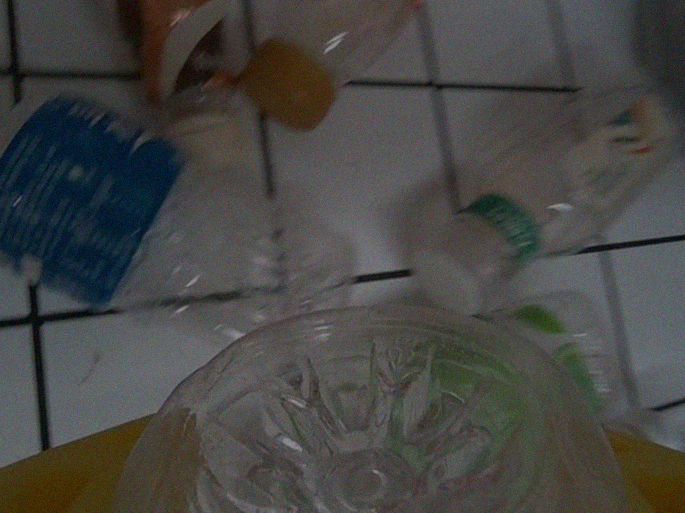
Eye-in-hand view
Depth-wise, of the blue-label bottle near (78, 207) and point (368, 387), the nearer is point (368, 387).
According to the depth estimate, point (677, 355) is three hundred thirty-eight millimetres from the camera.
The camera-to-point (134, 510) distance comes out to seventy millimetres.
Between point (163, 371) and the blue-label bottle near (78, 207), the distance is eighty-seven millimetres.
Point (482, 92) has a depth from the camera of three hundred ten millimetres.
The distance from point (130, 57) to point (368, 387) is two hundred fourteen millimetres.
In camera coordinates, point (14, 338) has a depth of two hundred nine millimetres.
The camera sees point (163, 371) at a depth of two hundred twenty-seven millimetres.
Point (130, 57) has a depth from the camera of two hundred forty millimetres.
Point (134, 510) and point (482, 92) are two hundred ninety-one millimetres apart.
